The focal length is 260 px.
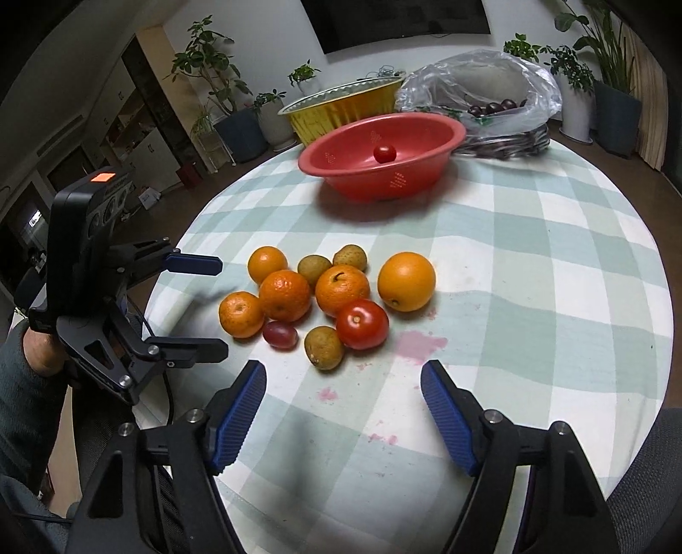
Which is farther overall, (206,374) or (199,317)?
(199,317)

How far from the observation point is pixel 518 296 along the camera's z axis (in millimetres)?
151

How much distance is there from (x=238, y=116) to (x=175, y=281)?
232.0 cm

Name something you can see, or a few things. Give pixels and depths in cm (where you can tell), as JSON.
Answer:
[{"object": "longan", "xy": [323, 347], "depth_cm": 15.2}, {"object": "tomato", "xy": [362, 324], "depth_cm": 14.5}, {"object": "clear plastic bag", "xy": [482, 81]}, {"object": "checked cloth", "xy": [533, 277], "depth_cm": 15.5}, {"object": "red bowl", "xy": [384, 188], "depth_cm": 23.2}]

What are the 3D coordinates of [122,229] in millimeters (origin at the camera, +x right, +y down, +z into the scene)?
(-3839, -1180, 3260)

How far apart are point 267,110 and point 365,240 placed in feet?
7.286

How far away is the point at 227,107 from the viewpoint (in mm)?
1873

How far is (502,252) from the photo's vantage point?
0.177 meters

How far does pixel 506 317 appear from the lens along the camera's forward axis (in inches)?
5.70

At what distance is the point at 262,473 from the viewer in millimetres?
129

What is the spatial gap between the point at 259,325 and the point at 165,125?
351.5cm

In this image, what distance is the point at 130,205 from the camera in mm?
3541

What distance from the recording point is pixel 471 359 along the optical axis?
0.137 m

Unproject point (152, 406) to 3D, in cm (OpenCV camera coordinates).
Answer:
(-18.0, 10.5, 18.5)

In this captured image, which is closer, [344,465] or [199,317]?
[344,465]

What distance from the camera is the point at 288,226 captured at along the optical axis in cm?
28.7

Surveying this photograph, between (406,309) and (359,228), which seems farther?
(359,228)

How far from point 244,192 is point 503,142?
0.415m
